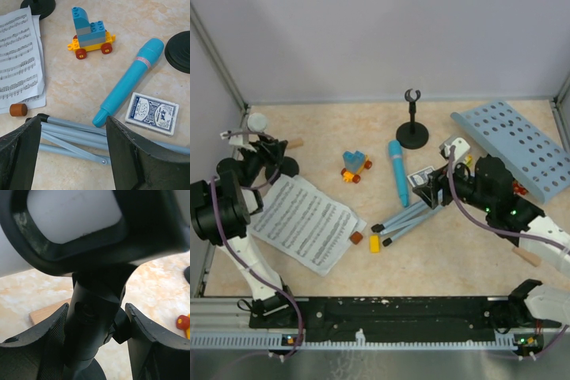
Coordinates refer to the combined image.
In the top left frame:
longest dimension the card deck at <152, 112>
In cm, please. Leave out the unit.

9.0

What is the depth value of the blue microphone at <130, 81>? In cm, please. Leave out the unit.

35.4

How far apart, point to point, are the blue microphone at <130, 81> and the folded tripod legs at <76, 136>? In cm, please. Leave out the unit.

15.7

